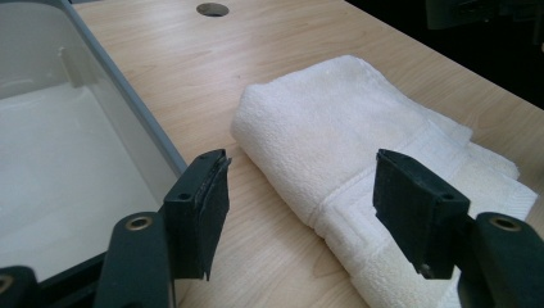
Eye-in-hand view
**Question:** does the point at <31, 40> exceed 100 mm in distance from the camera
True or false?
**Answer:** true

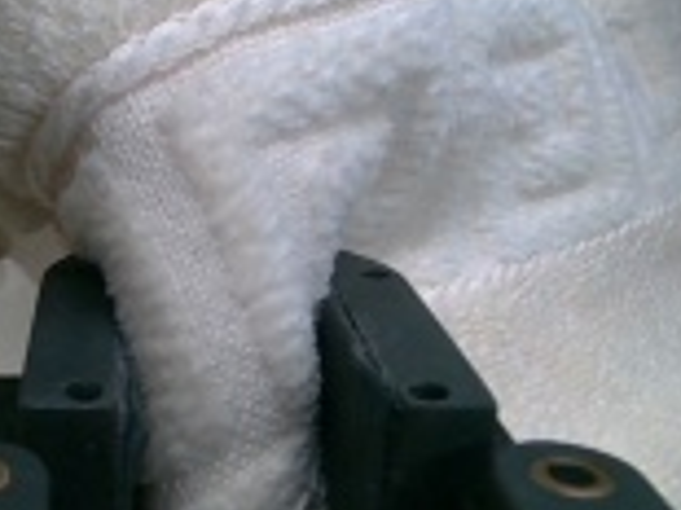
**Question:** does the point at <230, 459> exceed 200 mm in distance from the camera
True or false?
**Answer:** false

